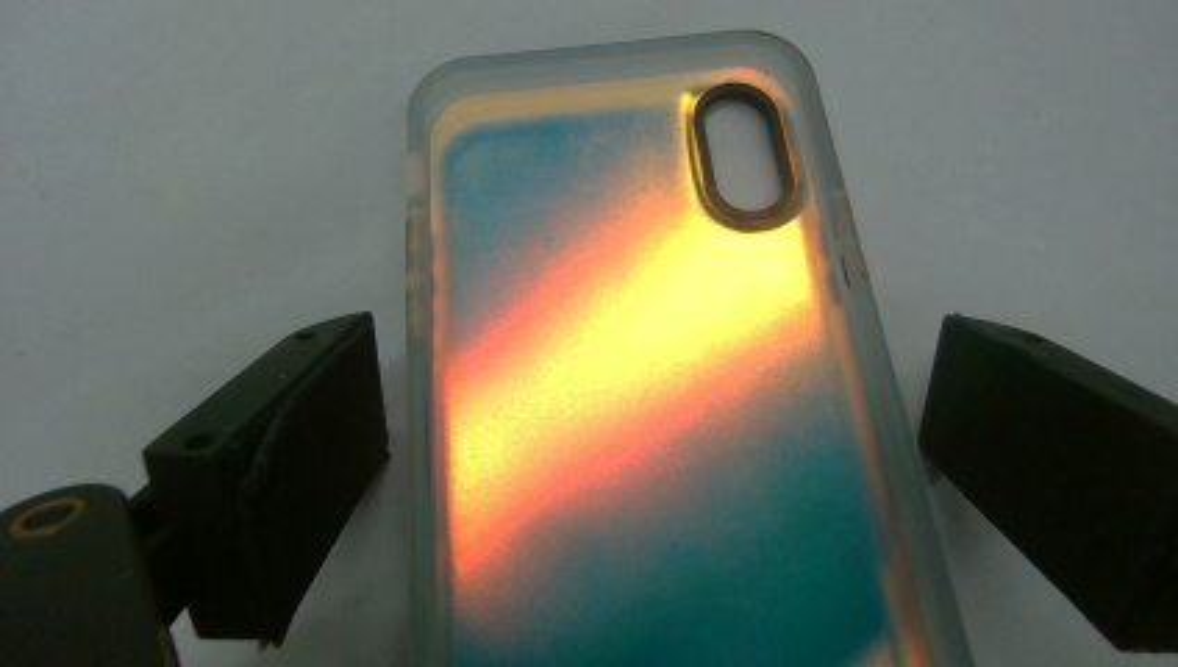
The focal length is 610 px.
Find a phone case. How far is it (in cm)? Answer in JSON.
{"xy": [634, 362], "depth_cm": 10.2}
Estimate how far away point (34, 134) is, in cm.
11.8
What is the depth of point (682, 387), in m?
0.10
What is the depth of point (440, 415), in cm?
9.9
